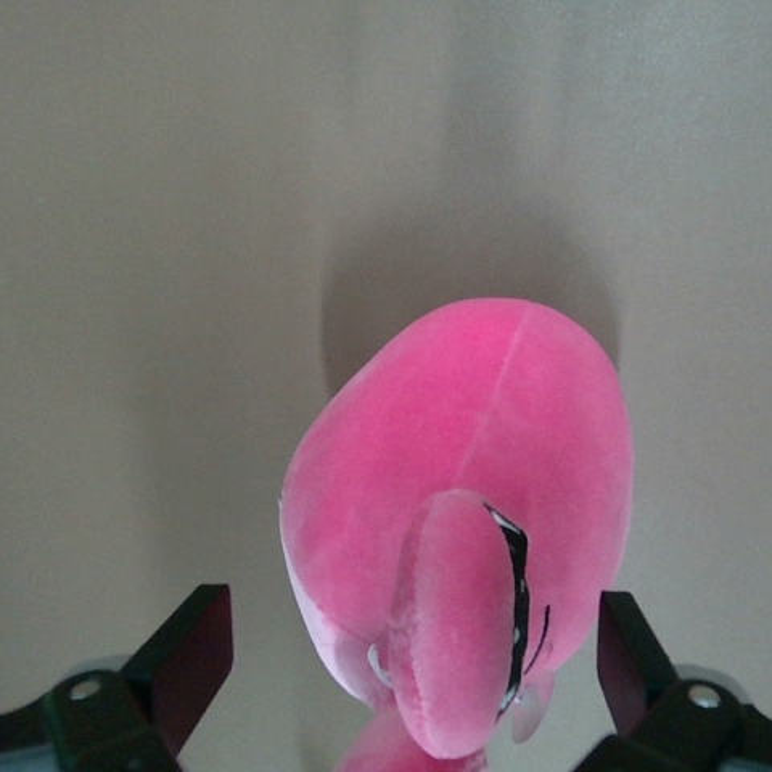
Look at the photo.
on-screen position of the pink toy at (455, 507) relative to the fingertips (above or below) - above
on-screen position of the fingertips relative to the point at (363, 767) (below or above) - above
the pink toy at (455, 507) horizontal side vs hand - right
